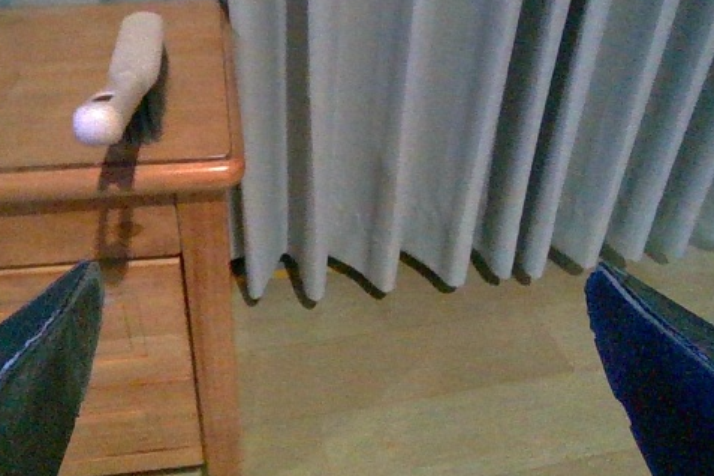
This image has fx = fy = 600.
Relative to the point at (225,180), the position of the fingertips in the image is lower.
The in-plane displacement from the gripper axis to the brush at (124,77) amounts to 4.7 inches to the left and 3.4 inches down.
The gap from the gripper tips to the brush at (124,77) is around 12.8 inches.
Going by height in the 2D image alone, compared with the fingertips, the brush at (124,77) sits higher.
